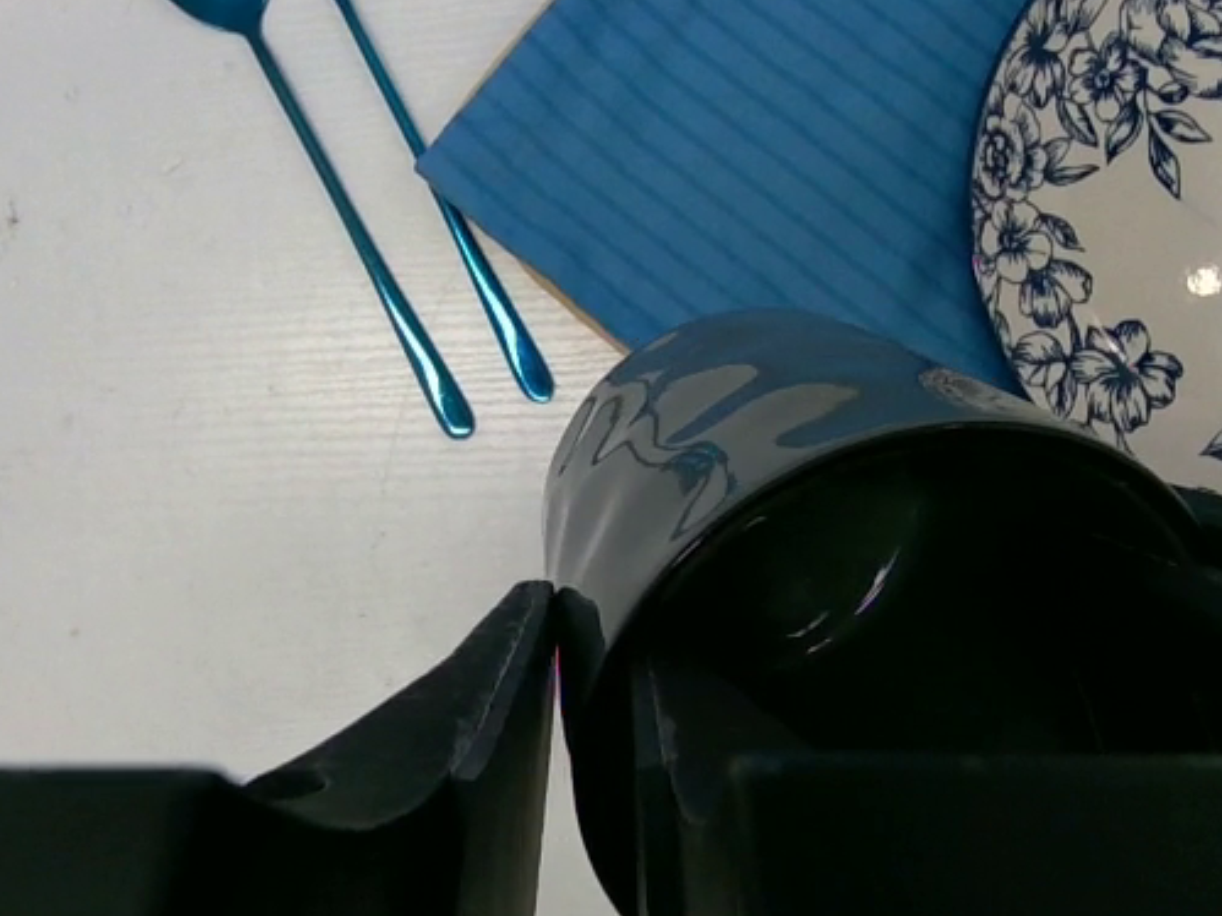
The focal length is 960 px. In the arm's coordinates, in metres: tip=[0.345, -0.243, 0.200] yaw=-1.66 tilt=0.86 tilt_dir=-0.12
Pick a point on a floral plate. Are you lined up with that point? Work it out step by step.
Floral plate: at (1196, 162)
Where the gripper would land if lowered straight down: (593, 604)
Gap right in the image ≈ 0.194 m
Gap up in the image ≈ 0.122 m
Image right, in the arm's axes = (cos(yaw), sin(yaw)) = (cos(-1.66), sin(-1.66)) = (-0.089, -0.996)
Image up, in the arm's axes = (-sin(yaw), cos(yaw)) = (0.996, -0.089)
Move = gap right × image right + gap up × image up = 0.194 × (-0.089, -0.996) + 0.122 × (0.996, -0.089) = (0.104, -0.204) m
Goal = tip + move = (0.345, -0.243) + (0.104, -0.204) = (0.449, -0.447) m
Length of the move = √(0.104² + (-0.204)²) = 0.229 m
Lined up (within 0.02 m)? 0.229 ≥ 0.02, so no
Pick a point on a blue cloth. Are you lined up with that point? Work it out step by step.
Blue cloth: at (728, 123)
Where the gripper would land if lowered straight down: (593, 604)
Gap right in the image ≈ 0.043 m
Gap up in the image ≈ 0.135 m
Image right, in the arm's axes = (cos(yaw), sin(yaw)) = (cos(-1.66), sin(-1.66)) = (-0.089, -0.996)
Image up, in the arm's axes = (-sin(yaw), cos(yaw)) = (0.996, -0.089)
Move = gap right × image right + gap up × image up = 0.043 × (-0.089, -0.996) + 0.135 × (0.996, -0.089) = (0.131, -0.055) m
Goal = tip + move = (0.345, -0.243) + (0.131, -0.055) = (0.476, -0.298) m
Length of the move = √(0.131² + (-0.055)²) = 0.142 m
Lined up (within 0.02 m)? 0.142 ≥ 0.02, so no
